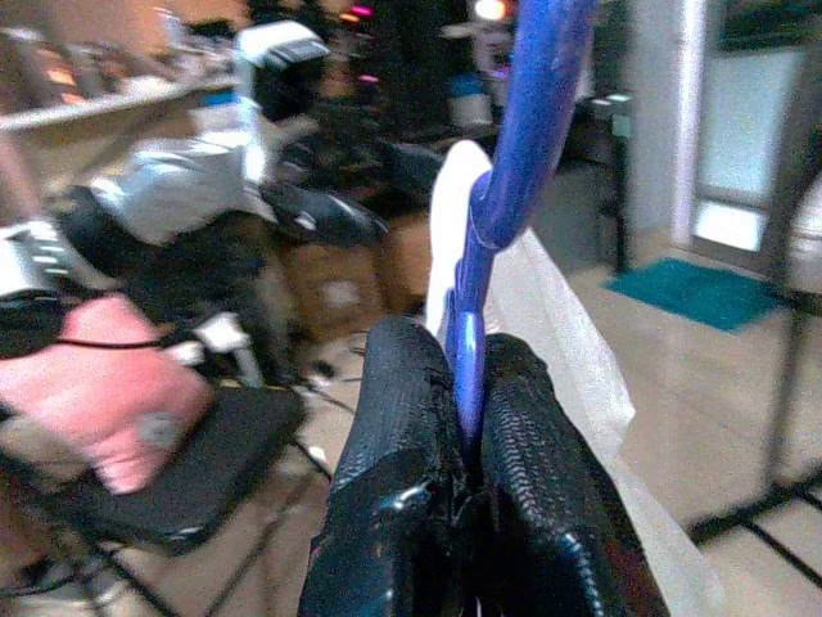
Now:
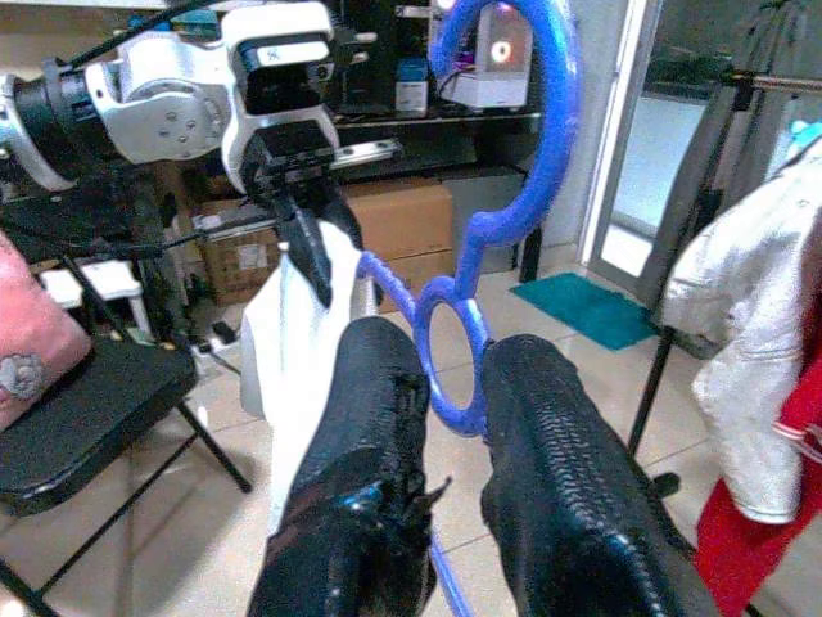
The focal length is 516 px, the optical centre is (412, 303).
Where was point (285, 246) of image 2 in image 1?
moved
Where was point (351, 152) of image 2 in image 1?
moved
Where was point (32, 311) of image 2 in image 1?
[158, 372]
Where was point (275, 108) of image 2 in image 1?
moved
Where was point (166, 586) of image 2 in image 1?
out of view
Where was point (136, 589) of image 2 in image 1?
out of view
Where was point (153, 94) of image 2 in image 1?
moved
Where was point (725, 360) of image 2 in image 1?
out of view
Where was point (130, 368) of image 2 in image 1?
[247, 412]
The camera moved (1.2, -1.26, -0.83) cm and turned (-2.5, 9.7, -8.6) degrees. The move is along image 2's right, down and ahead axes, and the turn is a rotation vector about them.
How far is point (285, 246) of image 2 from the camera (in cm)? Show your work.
Match in image 1: it moved, so can't triangulate
Depth ≈ 27.0 cm
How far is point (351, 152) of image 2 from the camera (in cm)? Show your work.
Match in image 1: it moved, so can't triangulate
Depth ≈ 28.8 cm
